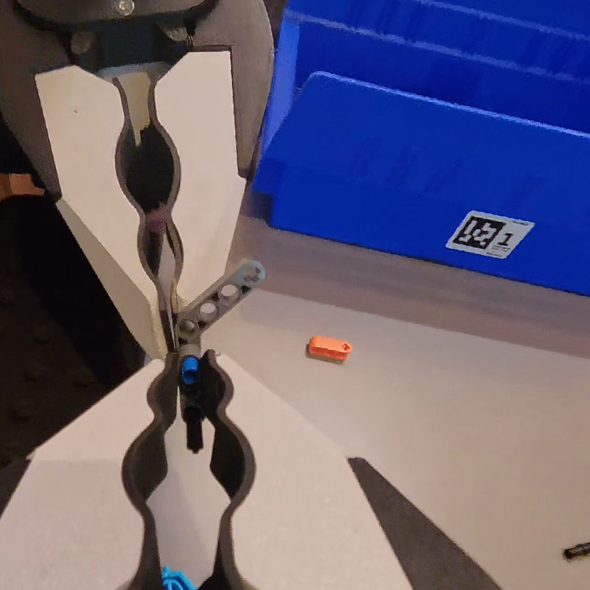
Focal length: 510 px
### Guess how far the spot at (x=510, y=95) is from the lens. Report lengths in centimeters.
Roughly 51.6 cm.

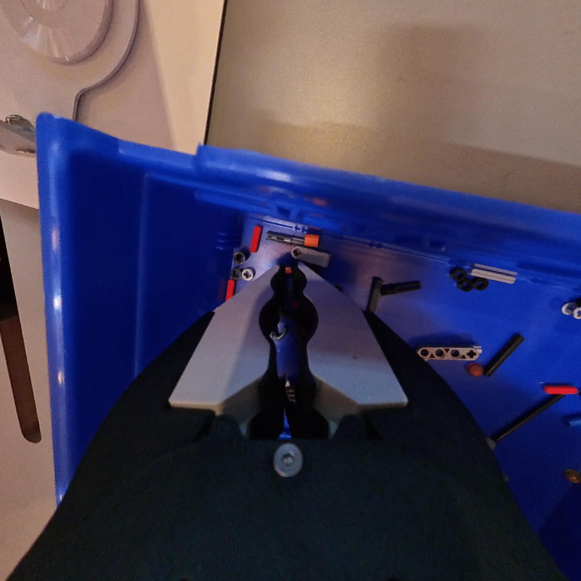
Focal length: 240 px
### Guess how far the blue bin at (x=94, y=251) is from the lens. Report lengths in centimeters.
Roughly 6.6 cm.

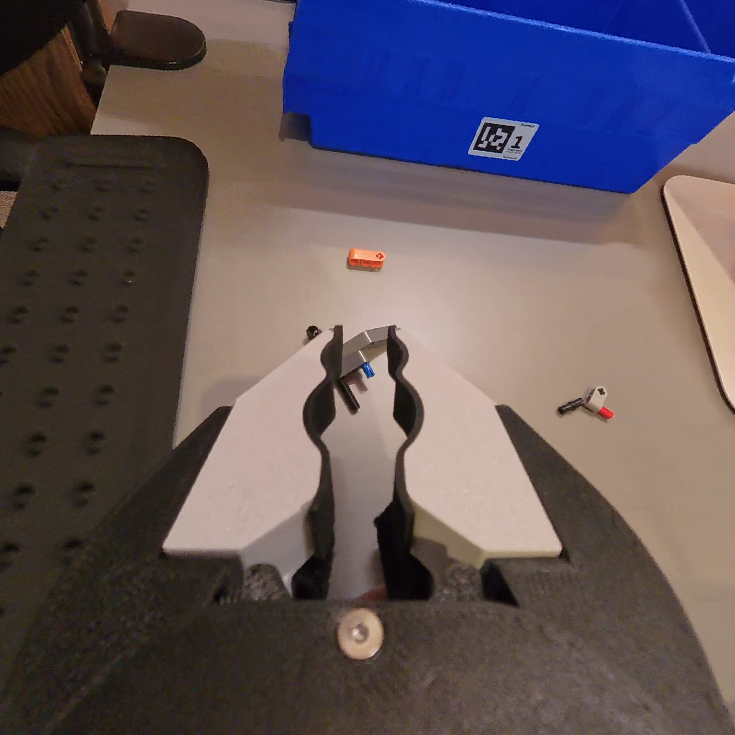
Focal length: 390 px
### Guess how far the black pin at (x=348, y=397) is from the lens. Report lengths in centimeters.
Roughly 21.4 cm.

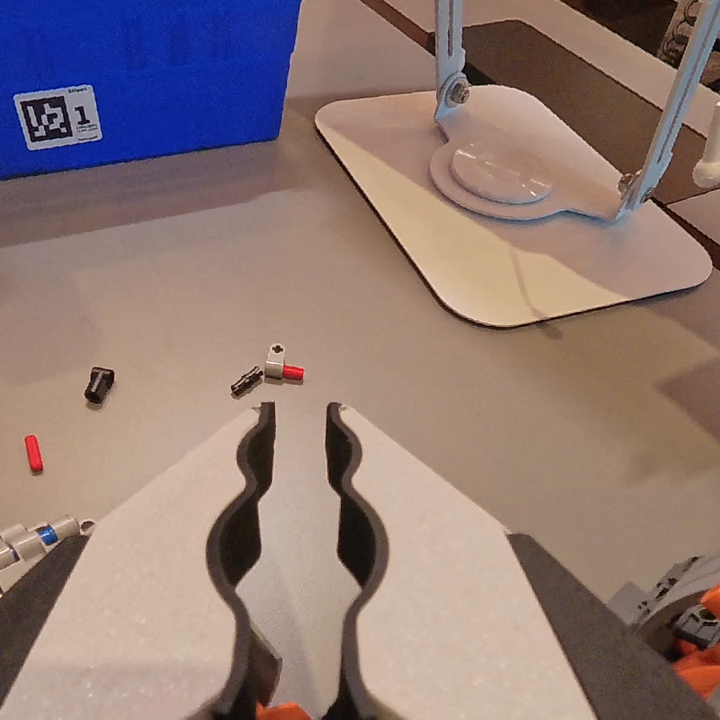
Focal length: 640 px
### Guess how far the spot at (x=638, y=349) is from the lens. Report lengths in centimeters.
Roughly 33.9 cm.

